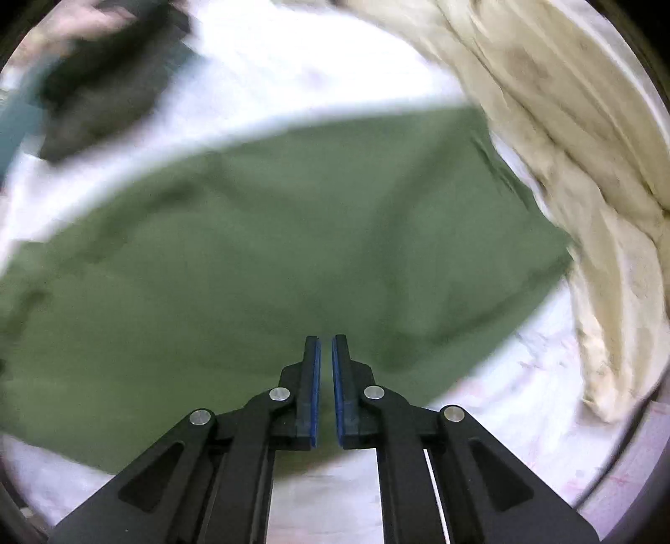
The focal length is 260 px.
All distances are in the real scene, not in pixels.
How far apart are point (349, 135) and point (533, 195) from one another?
0.587 feet

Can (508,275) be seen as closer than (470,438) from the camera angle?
No

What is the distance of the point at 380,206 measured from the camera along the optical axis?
156mm

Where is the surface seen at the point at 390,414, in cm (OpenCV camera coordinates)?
(1.9, 4.0, 6.7)

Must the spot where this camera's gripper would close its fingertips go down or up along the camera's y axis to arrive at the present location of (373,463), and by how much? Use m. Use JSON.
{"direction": "down", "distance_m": 0.069}

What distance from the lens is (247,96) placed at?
0.200m

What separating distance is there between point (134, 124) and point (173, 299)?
217 millimetres

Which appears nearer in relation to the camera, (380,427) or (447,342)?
(380,427)

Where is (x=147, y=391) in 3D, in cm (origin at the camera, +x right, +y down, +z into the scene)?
(-10.6, 6.6, 11.6)

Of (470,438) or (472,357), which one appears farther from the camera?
(472,357)

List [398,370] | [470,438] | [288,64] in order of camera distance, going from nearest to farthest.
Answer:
[470,438]
[398,370]
[288,64]

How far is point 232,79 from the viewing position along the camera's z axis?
0.212 m

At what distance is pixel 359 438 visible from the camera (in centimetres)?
6.5

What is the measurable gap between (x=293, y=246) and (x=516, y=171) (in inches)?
8.62

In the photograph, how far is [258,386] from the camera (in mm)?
124

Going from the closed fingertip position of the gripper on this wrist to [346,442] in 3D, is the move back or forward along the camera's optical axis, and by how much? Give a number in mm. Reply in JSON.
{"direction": "back", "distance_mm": 64}

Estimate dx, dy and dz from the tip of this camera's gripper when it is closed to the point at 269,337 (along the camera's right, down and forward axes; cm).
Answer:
(-3.1, -0.6, 0.3)

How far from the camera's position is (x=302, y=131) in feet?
0.593

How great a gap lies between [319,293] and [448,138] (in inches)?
6.86

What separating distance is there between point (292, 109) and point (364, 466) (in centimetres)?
27.4

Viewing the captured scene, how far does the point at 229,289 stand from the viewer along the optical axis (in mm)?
138

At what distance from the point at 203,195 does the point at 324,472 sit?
19.2 centimetres

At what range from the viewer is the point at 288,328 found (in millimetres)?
135

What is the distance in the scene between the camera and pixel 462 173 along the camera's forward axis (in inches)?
6.68

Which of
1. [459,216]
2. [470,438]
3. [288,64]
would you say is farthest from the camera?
[288,64]

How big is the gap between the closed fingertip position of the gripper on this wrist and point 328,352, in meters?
0.006

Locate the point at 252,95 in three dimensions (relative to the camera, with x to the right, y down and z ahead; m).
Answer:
(-0.073, -0.183, 0.201)
